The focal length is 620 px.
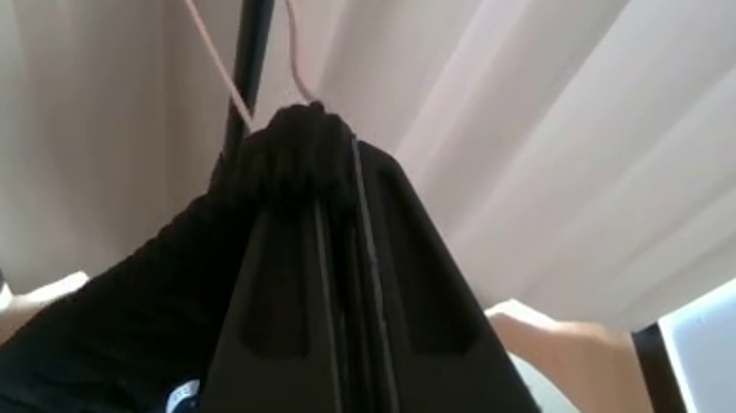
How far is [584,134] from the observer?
2.831 ft

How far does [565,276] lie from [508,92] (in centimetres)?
55.4

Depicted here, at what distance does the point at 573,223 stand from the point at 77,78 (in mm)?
797

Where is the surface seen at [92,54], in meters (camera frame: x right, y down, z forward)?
(-0.337, -0.186, 0.706)

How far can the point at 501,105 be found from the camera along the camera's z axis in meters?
0.812

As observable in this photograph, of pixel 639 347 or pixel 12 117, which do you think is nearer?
pixel 12 117

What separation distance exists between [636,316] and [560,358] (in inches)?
7.84

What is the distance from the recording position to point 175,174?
93.1cm

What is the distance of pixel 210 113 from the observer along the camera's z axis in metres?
0.788

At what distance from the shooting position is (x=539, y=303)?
4.351ft

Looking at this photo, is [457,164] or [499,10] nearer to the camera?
[499,10]

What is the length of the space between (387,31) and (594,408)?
1.118 m

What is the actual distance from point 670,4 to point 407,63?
11.06 inches

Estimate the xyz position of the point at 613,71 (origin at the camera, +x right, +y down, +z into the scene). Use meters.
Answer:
(0.286, -0.161, 0.767)

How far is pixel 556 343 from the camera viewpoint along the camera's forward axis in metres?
1.535

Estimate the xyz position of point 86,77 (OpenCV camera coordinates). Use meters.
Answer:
(-0.359, -0.164, 0.736)

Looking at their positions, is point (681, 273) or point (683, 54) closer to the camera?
point (683, 54)

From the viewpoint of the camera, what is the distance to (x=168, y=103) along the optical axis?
2.616 feet

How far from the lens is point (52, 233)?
40.84 inches

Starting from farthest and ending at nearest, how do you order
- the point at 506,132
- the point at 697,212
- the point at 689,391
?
the point at 689,391
the point at 697,212
the point at 506,132

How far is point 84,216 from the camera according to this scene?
3.298 ft

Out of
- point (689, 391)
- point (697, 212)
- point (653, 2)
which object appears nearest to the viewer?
point (653, 2)

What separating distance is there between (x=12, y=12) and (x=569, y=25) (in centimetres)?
63.2
